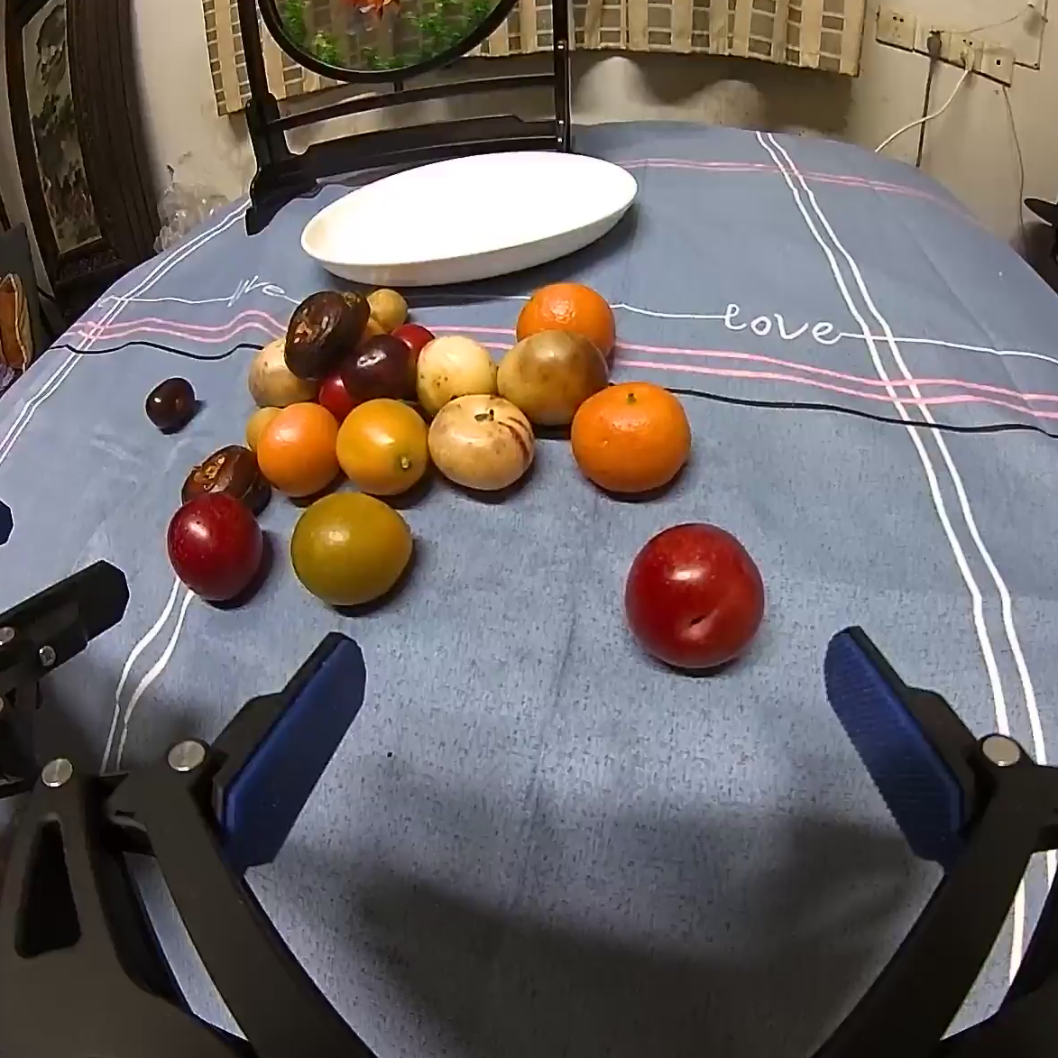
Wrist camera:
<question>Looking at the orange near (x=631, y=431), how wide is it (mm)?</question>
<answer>43 millimeters</answer>
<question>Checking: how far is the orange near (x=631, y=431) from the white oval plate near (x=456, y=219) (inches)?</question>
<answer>12.4 inches</answer>
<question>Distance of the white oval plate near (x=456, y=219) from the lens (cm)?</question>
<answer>40.8 centimeters</answer>
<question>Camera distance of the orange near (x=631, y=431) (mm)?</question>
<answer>193 millimeters</answer>
